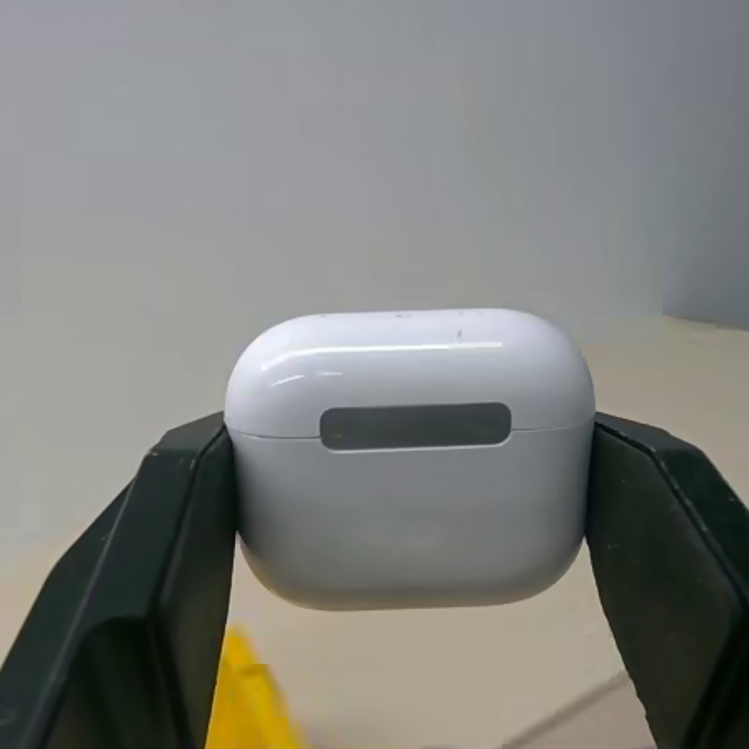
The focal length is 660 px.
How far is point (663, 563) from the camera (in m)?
0.070
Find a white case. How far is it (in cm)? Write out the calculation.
Location: (411, 479)
Edge pixels: (237, 465), (589, 452)
Size in pixels = sqrt((589 - 237)**2 + (465 - 452)**2) = 352 px
True size ~ 4.7 cm
Depth = focal length * true size / size in pixels = 660 * 4.7 / 352 = 8.8 cm
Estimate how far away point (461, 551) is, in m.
0.088
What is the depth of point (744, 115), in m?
0.791
